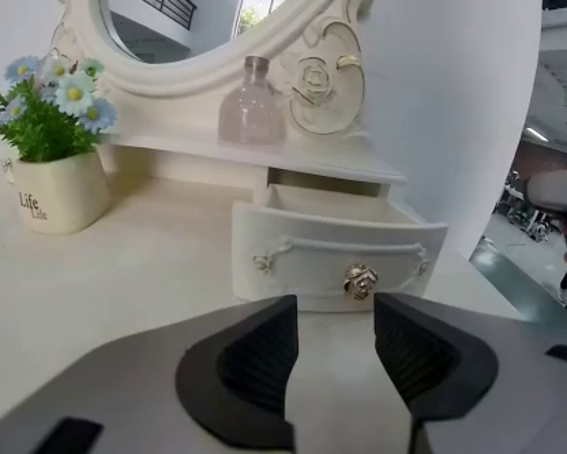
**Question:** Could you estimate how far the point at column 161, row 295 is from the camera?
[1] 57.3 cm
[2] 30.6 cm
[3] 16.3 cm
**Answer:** 3

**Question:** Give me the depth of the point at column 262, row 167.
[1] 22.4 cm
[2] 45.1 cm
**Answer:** 1

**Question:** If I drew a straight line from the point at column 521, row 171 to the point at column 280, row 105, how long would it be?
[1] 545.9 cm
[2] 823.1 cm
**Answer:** 1

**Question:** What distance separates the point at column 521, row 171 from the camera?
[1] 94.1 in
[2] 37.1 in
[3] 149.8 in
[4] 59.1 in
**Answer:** 1

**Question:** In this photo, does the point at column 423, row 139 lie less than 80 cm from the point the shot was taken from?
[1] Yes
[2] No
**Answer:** 1

